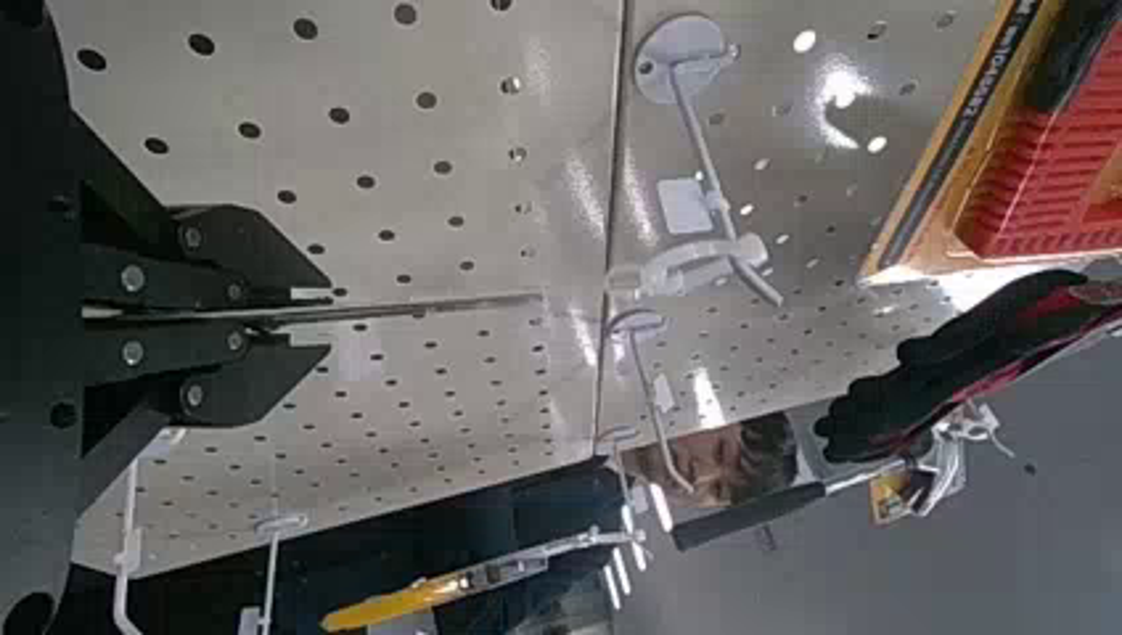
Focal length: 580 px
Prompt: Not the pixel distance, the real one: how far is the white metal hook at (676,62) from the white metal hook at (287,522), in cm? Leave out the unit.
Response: 43.9

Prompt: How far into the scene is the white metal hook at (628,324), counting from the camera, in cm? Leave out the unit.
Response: 33.8

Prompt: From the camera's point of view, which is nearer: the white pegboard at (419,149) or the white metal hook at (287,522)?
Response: white pegboard

